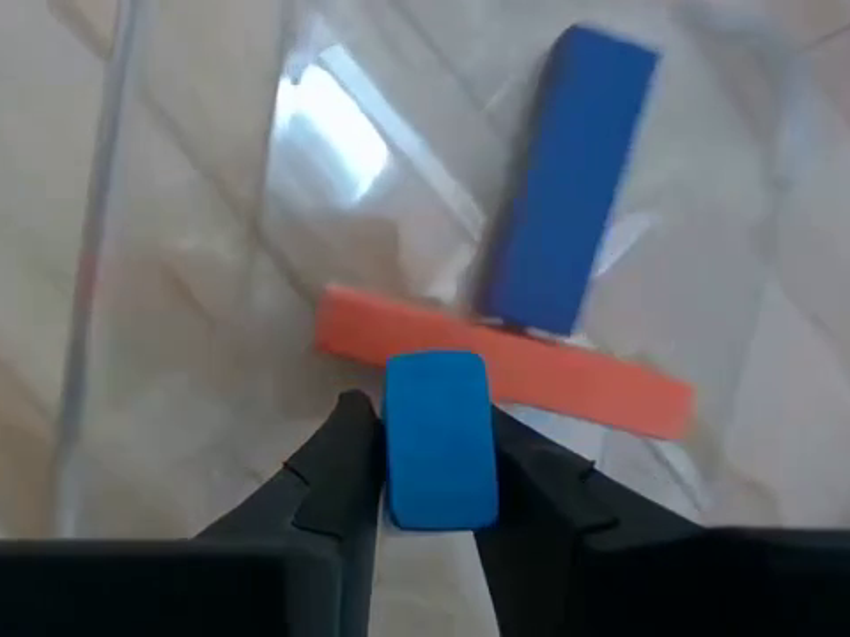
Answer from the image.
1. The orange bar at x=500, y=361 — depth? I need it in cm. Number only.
13.3
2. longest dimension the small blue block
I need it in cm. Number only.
2.5
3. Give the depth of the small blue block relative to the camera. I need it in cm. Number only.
8.1
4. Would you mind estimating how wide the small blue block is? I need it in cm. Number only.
1.5
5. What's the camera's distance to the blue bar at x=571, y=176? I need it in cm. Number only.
14.3
